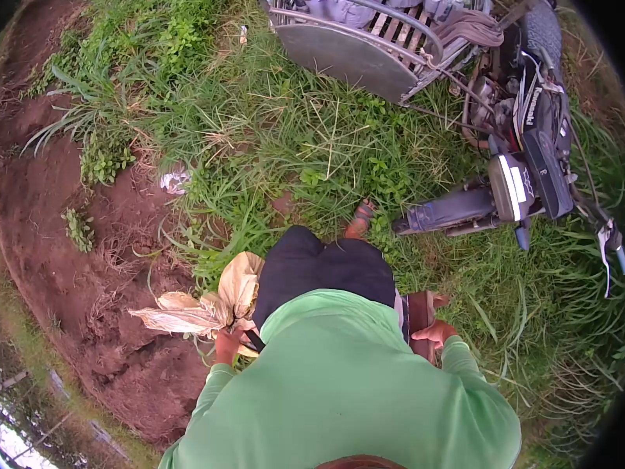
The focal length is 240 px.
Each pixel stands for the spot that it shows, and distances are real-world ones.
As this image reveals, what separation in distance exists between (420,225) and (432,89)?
64.1 cm

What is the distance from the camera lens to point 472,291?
120.1 centimetres

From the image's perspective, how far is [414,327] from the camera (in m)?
0.672

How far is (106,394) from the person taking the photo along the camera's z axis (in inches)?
38.45

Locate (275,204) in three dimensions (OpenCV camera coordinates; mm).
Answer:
(-203, -163, 1304)

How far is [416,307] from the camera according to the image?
0.701 m

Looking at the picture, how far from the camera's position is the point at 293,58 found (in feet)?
2.582

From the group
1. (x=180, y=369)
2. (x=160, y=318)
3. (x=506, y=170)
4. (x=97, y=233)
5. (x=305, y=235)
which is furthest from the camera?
(x=180, y=369)

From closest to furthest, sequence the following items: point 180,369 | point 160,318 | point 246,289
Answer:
point 160,318 < point 246,289 < point 180,369

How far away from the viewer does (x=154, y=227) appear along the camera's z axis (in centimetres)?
128.8

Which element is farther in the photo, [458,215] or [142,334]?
[142,334]

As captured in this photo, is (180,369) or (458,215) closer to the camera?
(458,215)

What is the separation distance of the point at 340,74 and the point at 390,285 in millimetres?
794

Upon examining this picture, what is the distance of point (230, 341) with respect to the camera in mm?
620

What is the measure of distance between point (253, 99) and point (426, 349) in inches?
52.59

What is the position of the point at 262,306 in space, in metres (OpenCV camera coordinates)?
(-0.134, 0.195, 0.619)

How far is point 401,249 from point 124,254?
63.88 inches

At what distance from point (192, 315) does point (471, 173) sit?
4.290ft

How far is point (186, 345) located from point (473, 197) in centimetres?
177.4

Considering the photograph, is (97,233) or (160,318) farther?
(97,233)

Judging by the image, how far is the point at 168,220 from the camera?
1310 millimetres

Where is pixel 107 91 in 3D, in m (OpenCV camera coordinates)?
(-1.261, -0.929, 0.889)

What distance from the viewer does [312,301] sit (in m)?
0.546
